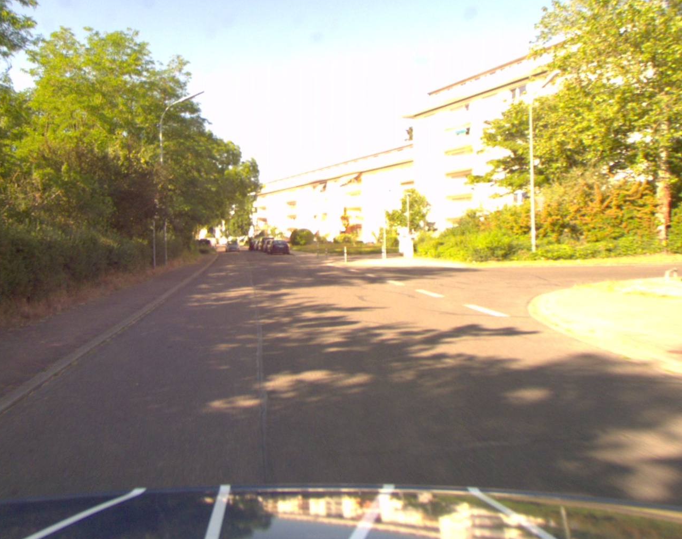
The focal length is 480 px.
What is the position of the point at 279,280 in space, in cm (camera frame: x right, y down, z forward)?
(-200, 33, 1440)

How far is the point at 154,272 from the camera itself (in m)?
19.4

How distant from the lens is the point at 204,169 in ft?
91.4

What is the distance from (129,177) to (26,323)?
954 cm

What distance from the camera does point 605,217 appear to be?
89.3 ft

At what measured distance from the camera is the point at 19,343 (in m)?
6.82

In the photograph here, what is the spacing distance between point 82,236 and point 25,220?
70.2 inches

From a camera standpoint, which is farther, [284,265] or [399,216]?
[399,216]

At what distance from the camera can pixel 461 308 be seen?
945 centimetres

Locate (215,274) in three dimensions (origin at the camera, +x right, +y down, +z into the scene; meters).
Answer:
(-5.75, 0.25, 20.93)

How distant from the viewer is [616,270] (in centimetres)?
1542

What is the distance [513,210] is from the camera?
30.6 metres

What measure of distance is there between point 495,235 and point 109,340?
21771mm

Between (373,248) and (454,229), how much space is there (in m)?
6.59

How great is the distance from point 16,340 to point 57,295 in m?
2.98

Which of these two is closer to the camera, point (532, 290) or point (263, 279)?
point (532, 290)

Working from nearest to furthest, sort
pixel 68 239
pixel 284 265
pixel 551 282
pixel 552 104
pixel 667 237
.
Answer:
1. pixel 68 239
2. pixel 551 282
3. pixel 284 265
4. pixel 667 237
5. pixel 552 104

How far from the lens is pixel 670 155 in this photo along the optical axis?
27.4m

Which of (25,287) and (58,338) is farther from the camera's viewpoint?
(25,287)

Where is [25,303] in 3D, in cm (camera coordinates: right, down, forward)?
(-618, 70, 833)

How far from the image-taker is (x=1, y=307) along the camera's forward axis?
723 cm

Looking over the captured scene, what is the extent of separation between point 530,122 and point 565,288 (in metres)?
25.3

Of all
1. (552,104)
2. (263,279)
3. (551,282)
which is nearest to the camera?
(551,282)
